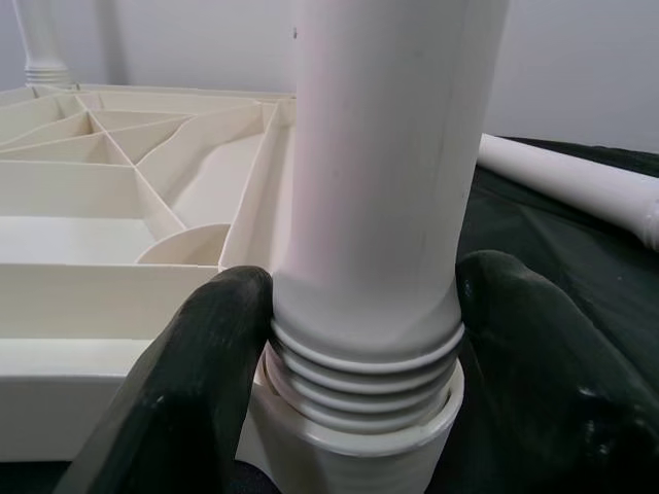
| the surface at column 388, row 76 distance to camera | 0.064 m |
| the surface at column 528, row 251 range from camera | 0.237 m |
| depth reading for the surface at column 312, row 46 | 0.068 m |
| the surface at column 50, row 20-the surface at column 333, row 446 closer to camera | the surface at column 333, row 446 |
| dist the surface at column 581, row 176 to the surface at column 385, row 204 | 0.280 m |
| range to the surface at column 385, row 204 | 0.071 m |
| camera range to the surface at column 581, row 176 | 0.292 m |
